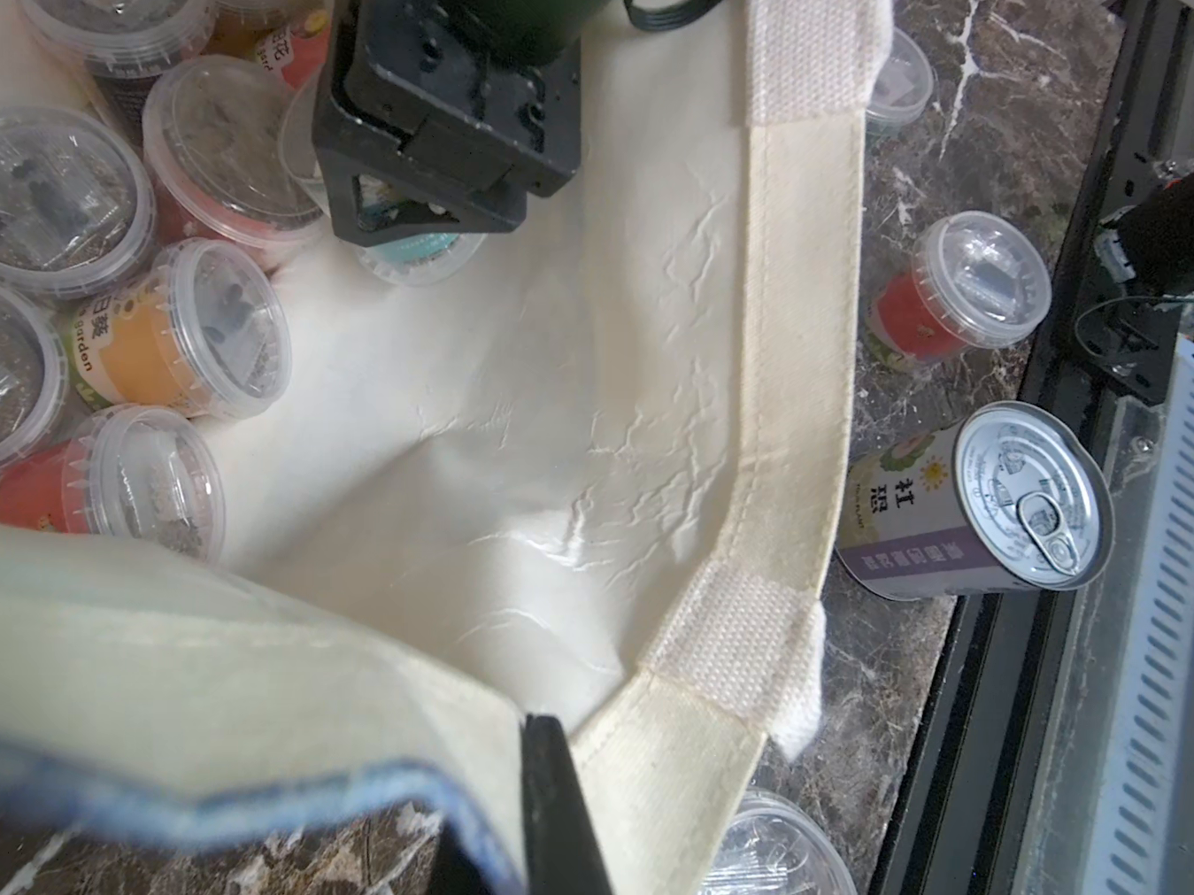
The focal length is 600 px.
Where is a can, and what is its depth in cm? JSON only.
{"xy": [973, 511], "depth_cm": 24.3}
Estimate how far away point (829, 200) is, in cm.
16.0
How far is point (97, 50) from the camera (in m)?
0.225
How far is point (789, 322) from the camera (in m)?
0.165
